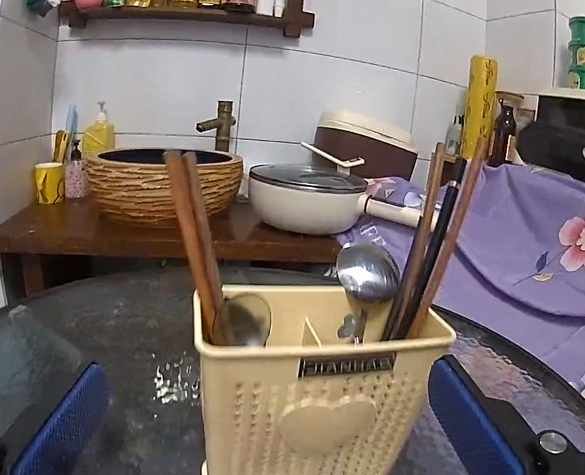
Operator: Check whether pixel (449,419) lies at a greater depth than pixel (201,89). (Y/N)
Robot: N
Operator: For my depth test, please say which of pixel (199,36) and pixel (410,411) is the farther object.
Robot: pixel (199,36)
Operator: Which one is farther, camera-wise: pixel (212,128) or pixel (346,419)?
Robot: pixel (212,128)
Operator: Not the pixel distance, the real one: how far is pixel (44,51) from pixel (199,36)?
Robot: 470 mm
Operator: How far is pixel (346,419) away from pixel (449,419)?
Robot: 121 mm
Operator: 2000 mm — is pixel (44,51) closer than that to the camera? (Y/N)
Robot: Y
